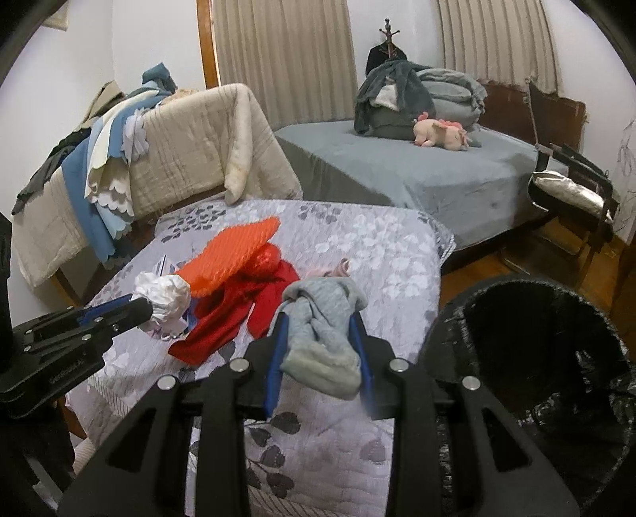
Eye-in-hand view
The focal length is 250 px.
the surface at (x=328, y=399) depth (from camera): 7.5 inches
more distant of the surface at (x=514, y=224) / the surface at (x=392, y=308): The surface at (x=514, y=224)
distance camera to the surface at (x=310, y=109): 88.8 inches
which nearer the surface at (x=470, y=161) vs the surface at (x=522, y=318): The surface at (x=522, y=318)
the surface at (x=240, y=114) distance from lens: 19.1 inches
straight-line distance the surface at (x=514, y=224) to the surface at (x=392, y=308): 45.9 inches
